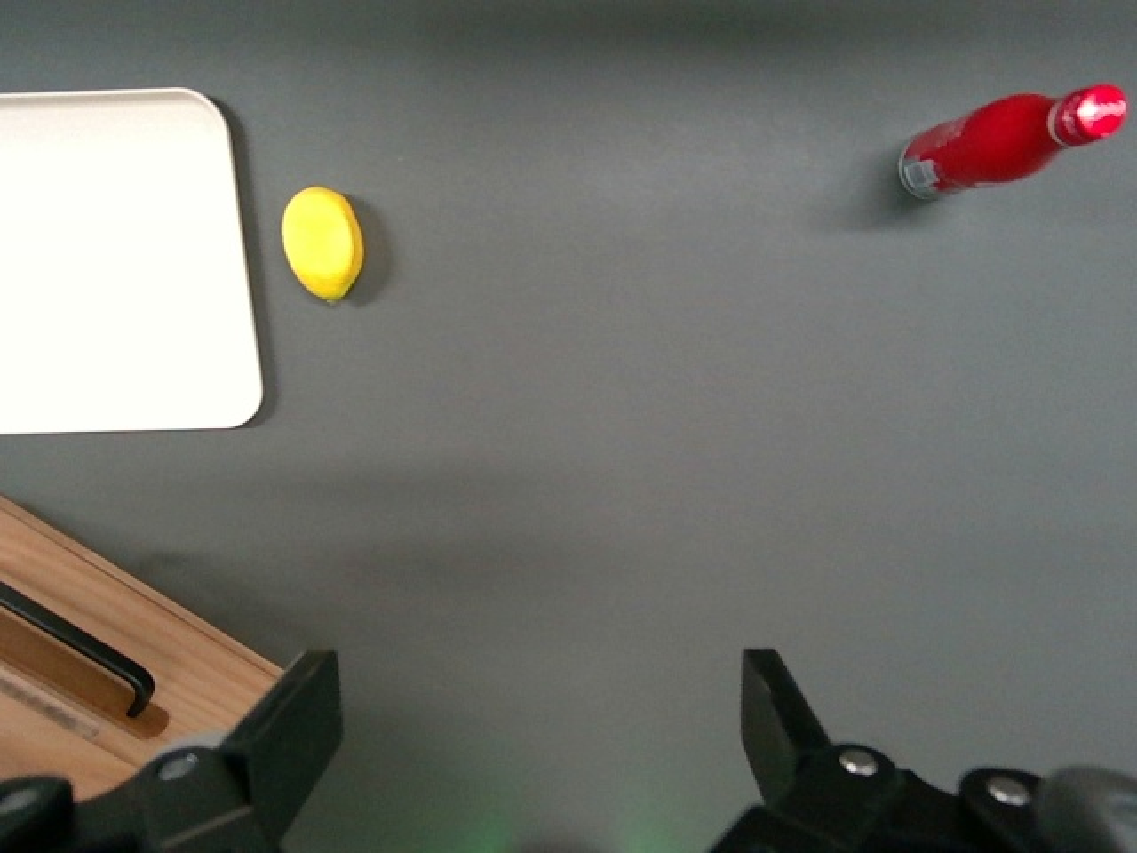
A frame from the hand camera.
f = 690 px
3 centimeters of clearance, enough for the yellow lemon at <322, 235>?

no

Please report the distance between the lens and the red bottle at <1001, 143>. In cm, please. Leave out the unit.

41.4

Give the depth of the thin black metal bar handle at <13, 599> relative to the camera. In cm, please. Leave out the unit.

48.6

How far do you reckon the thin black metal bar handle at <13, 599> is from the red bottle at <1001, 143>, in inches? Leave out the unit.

28.7

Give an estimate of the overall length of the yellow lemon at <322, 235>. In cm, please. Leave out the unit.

8.5

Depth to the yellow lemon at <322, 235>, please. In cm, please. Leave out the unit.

51.4

